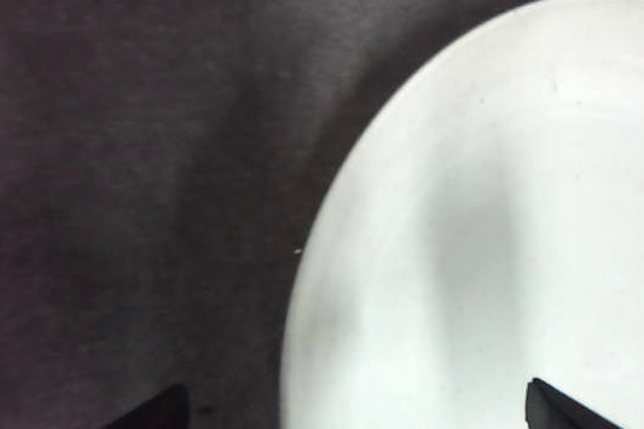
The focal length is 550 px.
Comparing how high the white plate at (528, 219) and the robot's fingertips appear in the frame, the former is higher.
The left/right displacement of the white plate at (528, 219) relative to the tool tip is 5.1 centimetres right.
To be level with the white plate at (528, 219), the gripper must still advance 5.7 centimetres.
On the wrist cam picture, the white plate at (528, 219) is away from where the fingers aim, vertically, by 2.5 centimetres up.
